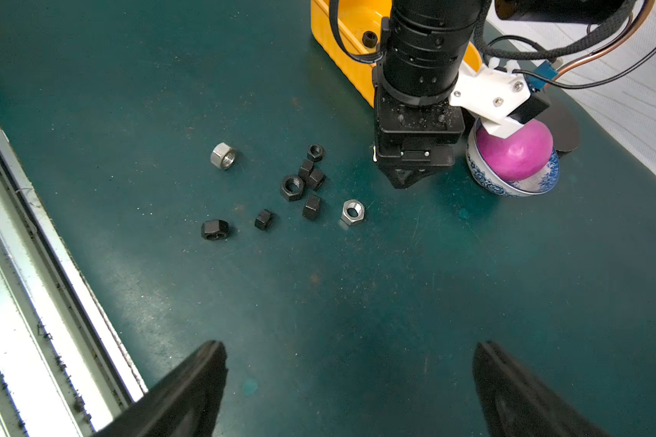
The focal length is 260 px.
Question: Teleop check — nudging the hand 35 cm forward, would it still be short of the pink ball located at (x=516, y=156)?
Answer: Nope.

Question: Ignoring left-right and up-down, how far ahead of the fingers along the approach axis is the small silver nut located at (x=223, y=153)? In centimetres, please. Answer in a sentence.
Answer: The gripper's remaining advance to be level with the small silver nut located at (x=223, y=153) is 20.3 cm.

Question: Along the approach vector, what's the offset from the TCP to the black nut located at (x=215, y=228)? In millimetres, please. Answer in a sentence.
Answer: The approach-axis offset between the TCP and the black nut located at (x=215, y=228) is 145 mm.

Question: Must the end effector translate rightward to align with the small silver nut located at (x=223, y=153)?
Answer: Nope.

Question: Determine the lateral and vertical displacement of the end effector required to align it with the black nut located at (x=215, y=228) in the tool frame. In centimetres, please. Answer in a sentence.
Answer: To center the black nut located at (x=215, y=228) on the tool axis, the gripper moves 12.2 cm left and 3.4 cm down.

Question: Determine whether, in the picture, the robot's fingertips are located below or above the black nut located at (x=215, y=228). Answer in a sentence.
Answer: In the picture, the robot's fingertips are below the black nut located at (x=215, y=228).

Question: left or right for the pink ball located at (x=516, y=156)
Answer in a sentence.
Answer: Relative to the gripper, the pink ball located at (x=516, y=156) is on the right.

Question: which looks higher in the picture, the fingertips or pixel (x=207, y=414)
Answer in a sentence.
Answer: In the picture, the fingertips appear higher than pixel (x=207, y=414).

